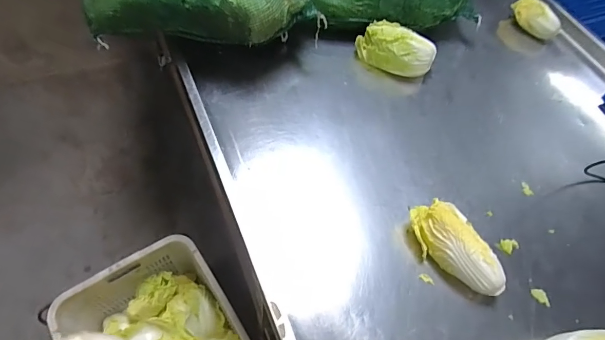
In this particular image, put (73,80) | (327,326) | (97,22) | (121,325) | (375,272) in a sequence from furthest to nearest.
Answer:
(73,80)
(121,325)
(97,22)
(375,272)
(327,326)

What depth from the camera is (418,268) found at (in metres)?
0.67

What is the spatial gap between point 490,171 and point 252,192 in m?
0.48

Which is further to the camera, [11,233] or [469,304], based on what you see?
[11,233]

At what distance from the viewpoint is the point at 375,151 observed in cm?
77.9

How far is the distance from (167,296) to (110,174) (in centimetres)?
60.2

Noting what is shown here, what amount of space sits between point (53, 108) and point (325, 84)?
1.24 meters

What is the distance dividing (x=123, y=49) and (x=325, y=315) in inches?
58.95

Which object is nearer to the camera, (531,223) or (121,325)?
(531,223)

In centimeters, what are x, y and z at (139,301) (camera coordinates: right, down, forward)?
(-48.0, 38.7, 110.1)

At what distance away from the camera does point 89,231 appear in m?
1.31

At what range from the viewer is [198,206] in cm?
120.6

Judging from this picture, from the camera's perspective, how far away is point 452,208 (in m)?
0.66

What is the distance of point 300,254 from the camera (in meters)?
0.66

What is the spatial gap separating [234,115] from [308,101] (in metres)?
0.16

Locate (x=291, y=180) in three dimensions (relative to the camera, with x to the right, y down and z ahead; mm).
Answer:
(-20, 21, 728)

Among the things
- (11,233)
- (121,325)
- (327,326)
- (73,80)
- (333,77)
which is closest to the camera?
(327,326)

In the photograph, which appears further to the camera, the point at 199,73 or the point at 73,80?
the point at 73,80

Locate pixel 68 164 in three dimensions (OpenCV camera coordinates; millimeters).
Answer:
(-907, -23, 1455)

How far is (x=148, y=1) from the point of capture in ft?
2.28

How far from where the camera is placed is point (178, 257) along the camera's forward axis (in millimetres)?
1152

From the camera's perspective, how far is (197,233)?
1187 mm

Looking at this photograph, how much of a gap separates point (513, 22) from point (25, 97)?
176.2 centimetres
